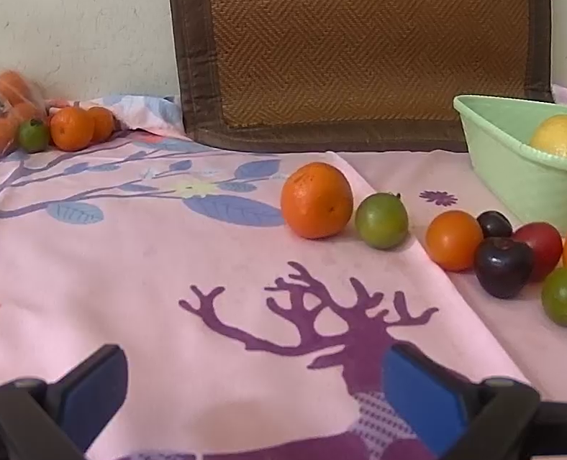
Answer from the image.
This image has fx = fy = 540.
green fruit pixel = (382,220)
measured distance the pink printed cloth near (105,280) to pixel (152,116) (cm) = 25.9
